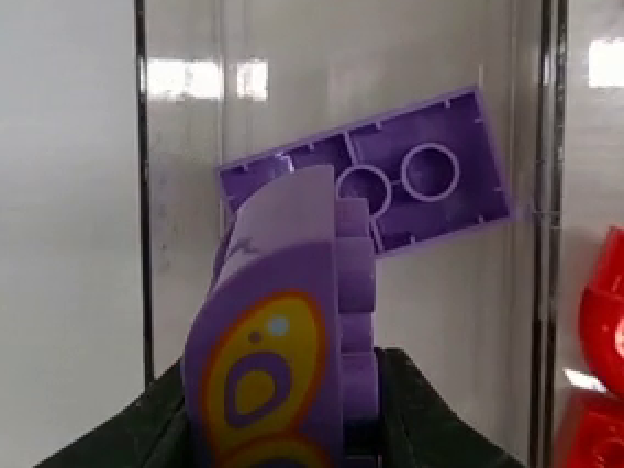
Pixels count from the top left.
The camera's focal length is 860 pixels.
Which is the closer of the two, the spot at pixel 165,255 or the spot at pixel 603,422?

the spot at pixel 603,422

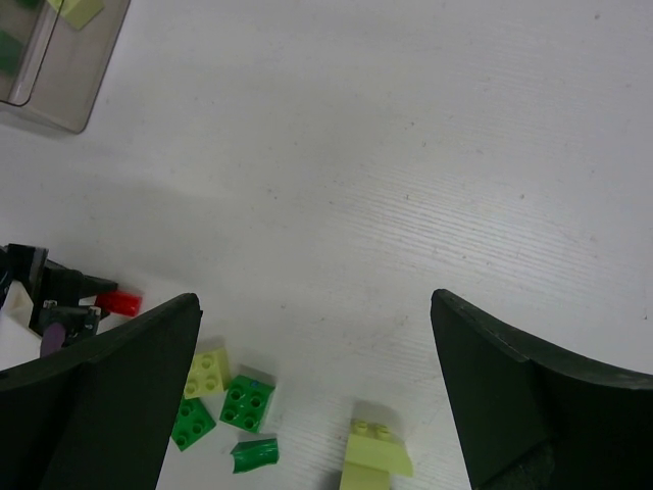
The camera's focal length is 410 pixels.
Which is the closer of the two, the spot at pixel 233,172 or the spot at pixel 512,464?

the spot at pixel 512,464

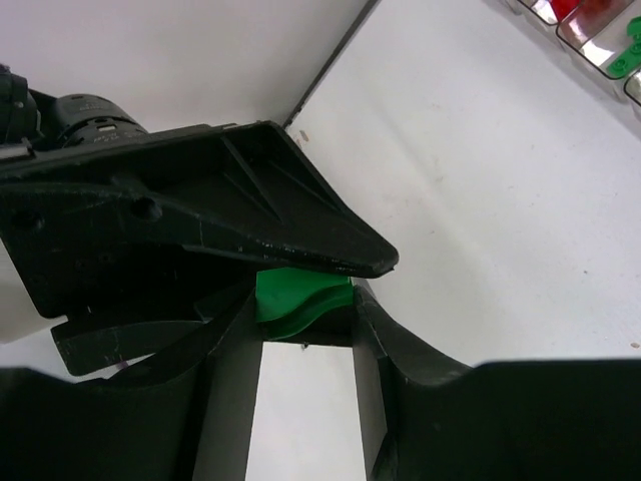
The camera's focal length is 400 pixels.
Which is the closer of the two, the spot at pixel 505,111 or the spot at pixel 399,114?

the spot at pixel 505,111

